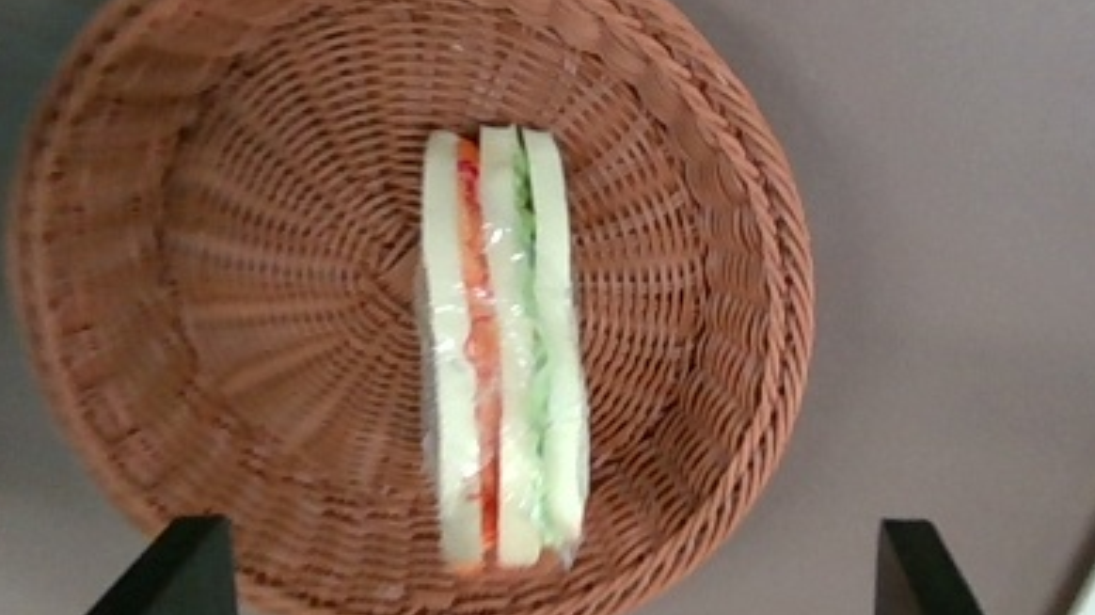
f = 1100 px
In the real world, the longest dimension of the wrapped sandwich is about 5.8 in.
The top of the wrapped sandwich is 4.8 in above the work surface.
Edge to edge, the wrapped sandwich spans 1.9 in.
